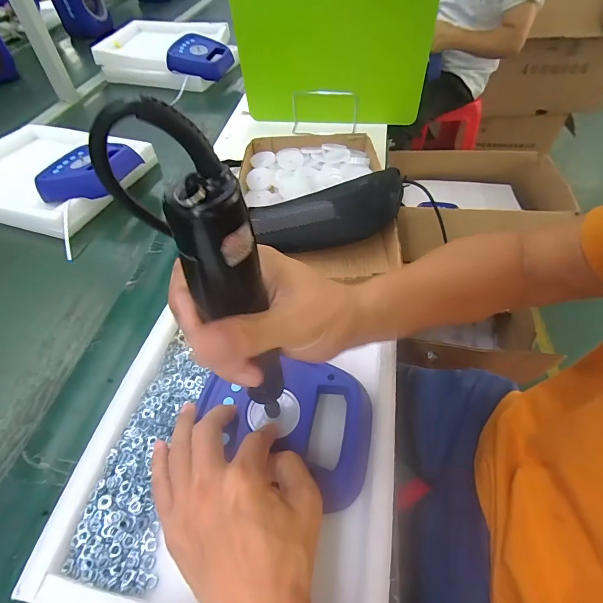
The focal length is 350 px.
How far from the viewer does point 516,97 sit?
62.89 inches

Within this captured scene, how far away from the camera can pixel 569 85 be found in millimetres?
1542

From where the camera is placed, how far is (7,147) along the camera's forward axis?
2.521 ft

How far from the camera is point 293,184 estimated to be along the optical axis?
2.115 feet

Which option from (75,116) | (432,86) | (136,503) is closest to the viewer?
(136,503)

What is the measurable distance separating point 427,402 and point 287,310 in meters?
0.458

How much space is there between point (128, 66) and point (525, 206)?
1.493 meters

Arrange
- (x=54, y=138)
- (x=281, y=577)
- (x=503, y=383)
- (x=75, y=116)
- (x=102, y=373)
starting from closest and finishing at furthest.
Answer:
1. (x=281, y=577)
2. (x=102, y=373)
3. (x=503, y=383)
4. (x=54, y=138)
5. (x=75, y=116)

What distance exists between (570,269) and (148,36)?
4.411 feet

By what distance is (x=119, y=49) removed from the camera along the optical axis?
1.098m

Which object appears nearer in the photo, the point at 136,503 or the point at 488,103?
the point at 136,503

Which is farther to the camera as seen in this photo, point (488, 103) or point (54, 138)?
point (488, 103)

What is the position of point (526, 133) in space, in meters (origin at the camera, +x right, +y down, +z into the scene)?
(1.119, -0.836, 1.742)

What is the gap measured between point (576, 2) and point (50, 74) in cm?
181.0

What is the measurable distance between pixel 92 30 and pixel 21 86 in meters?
0.418

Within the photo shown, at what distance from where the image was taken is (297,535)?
238 millimetres

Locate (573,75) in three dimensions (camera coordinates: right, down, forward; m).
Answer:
(1.172, -0.977, 1.508)

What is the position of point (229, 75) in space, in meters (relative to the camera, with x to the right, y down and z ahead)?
(-0.205, -0.646, 0.999)

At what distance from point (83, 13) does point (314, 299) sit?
1801 mm

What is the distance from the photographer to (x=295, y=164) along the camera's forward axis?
69.2 centimetres

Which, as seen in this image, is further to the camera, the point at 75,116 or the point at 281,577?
the point at 75,116

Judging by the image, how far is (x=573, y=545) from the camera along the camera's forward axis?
1.106ft

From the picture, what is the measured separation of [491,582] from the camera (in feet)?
1.207
